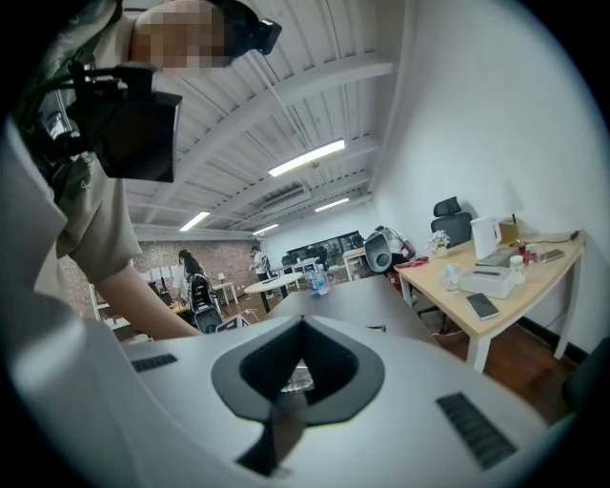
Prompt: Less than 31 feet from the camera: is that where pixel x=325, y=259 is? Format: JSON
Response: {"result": true}

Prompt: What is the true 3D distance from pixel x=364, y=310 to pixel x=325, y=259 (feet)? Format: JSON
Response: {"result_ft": 13.0}

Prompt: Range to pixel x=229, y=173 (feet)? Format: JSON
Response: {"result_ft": 8.6}

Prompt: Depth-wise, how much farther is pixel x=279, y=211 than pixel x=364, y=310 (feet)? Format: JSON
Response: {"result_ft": 13.0}

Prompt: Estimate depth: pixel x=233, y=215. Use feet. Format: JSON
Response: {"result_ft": 14.0}

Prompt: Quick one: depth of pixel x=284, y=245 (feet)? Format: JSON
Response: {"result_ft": 15.6}

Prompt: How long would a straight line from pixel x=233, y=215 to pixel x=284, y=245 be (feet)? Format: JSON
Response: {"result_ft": 6.3}

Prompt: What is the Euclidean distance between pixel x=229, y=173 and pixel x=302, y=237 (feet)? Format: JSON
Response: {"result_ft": 9.3}

